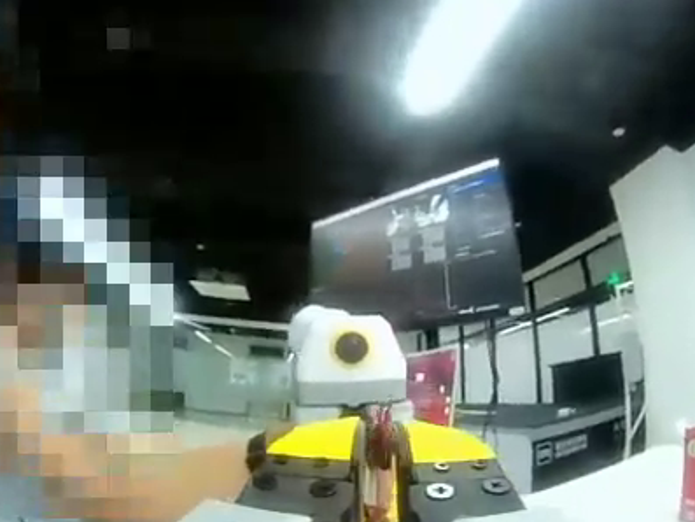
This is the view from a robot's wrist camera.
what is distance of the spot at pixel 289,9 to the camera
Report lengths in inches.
Estimated at 59.0 inches.
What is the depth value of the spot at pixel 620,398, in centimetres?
I'd estimate 219.2 centimetres.
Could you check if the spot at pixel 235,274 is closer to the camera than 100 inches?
No
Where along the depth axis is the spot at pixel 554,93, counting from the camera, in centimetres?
The spot at pixel 554,93 sits about 177.9 centimetres away.
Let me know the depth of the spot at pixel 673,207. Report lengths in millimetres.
1881 millimetres.
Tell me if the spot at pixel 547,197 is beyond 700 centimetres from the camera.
No
